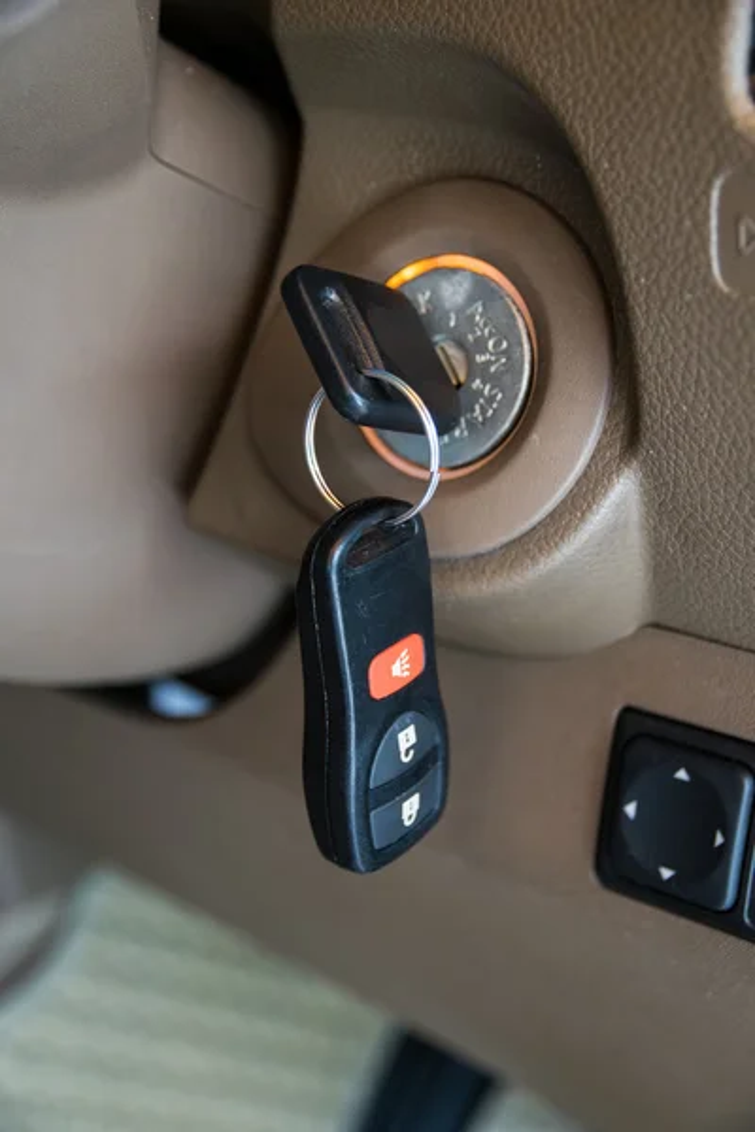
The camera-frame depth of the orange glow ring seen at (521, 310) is 310 millimeters.
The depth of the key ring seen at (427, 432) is 299 millimeters.
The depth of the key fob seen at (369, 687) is 294 millimeters.
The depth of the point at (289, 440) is 331 millimeters.
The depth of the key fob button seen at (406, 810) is 308 millimeters.
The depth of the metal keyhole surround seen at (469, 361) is 316 millimeters.
